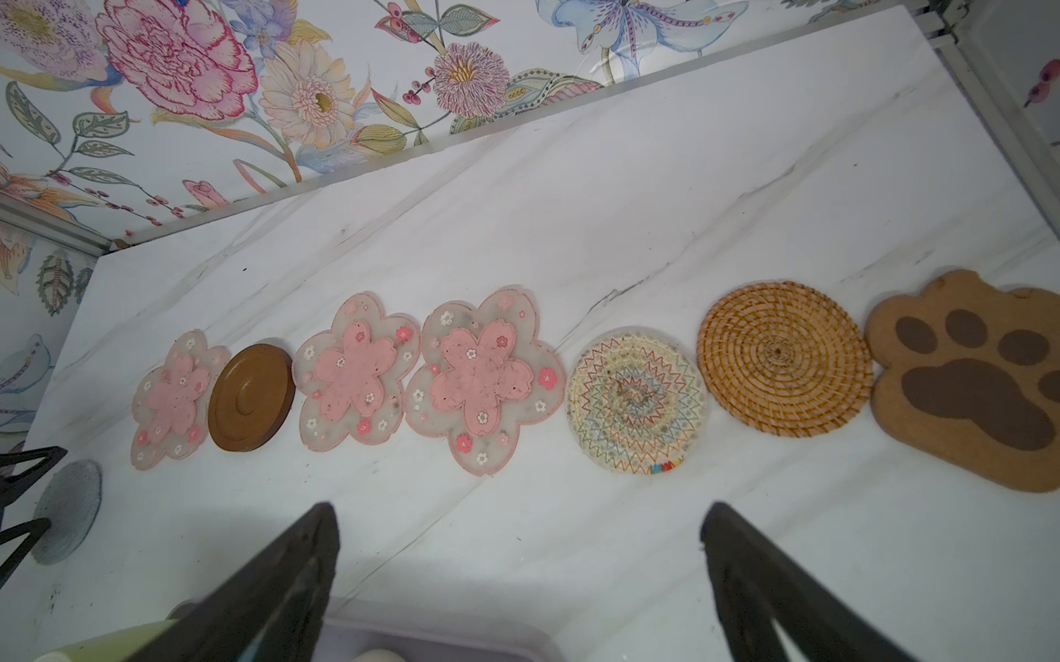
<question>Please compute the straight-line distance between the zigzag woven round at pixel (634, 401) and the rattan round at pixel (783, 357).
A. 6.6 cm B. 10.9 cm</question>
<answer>B. 10.9 cm</answer>
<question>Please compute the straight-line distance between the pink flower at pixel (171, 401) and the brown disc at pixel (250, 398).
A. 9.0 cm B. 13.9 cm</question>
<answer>B. 13.9 cm</answer>
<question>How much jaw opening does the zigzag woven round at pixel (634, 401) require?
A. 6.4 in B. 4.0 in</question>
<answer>B. 4.0 in</answer>
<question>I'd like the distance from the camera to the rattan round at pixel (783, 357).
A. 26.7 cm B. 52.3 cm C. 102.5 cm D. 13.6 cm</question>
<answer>A. 26.7 cm</answer>
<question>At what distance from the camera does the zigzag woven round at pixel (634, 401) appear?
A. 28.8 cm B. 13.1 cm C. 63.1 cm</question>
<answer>A. 28.8 cm</answer>
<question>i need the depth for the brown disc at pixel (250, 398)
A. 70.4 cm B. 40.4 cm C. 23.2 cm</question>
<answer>B. 40.4 cm</answer>
